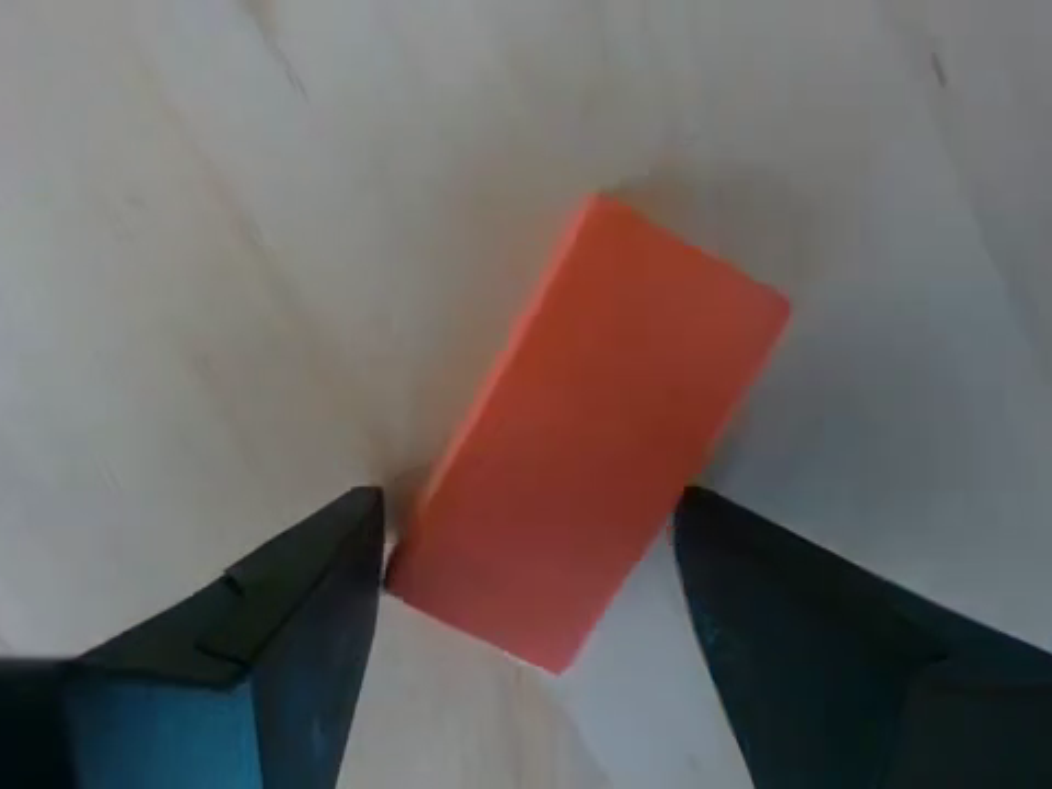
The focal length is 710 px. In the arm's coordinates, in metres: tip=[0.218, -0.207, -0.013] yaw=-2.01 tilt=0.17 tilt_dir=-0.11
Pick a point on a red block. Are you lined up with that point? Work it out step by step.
Red block: at (595, 428)
Spot straight below the gripper: (543, 524)
Error right in the image ~ 0.006 m
Error up in the image ~ 0.017 m
Image right, in the arm's axes = (cos(yaw), sin(yaw)) = (cos(-2.01), sin(-2.01)) = (-0.425, -0.905)
Image up, in the arm's axes = (-sin(yaw), cos(yaw)) = (0.905, -0.425)
Move = error right * image right + error up * image up = 0.006 * (-0.425, -0.905) + 0.017 * (0.905, -0.425) = (0.013, -0.013) m
New position = tip + move = (0.218, -0.207) + (0.013, -0.013) = (0.231, -0.220) m
Distance to move = sqrt(0.013**2 + (-0.013)**2) = 0.018 m
Lined up (within 0.02 m)? 0.018 < 0.02, so yes
